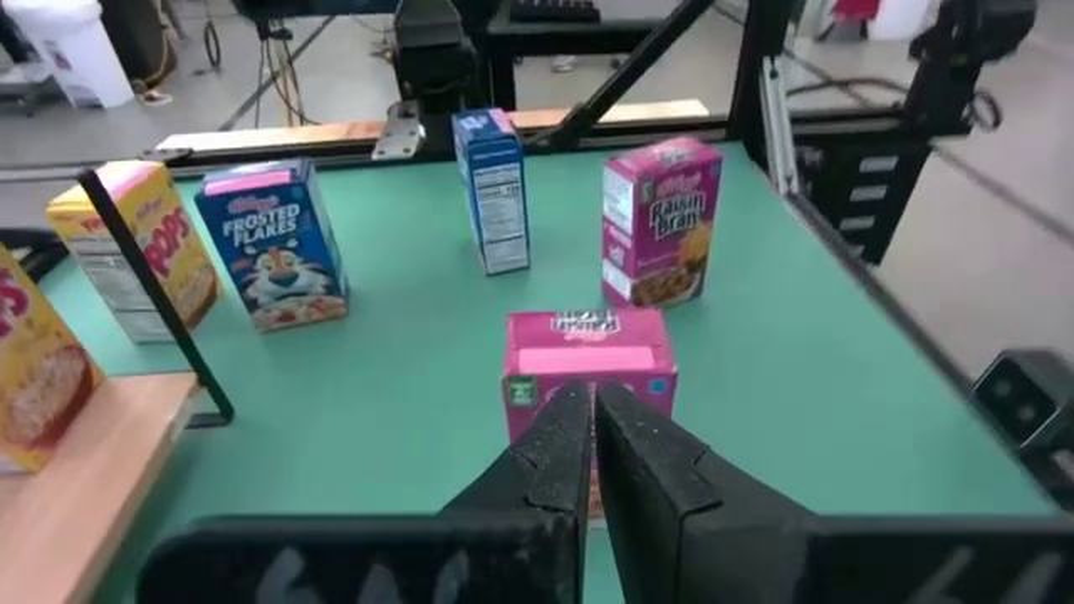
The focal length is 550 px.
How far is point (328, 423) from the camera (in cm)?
35.6
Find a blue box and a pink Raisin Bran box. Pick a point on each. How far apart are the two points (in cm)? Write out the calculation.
Blue box: pixel (487, 140), depth ≈ 40.7 cm
Pink Raisin Bran box: pixel (662, 178), depth ≈ 36.1 cm
Difference across the image ≈ 12.7 cm
Depth difference = 40.7 - 36.1 = 4.6 cm
Total distance = √(difference across the image² + depth difference²) = √(12.7² + 4.6²) = 13.5 cm
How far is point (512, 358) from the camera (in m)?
0.226
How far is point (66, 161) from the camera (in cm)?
278.6
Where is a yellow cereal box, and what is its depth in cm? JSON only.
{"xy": [51, 374], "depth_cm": 29.5}
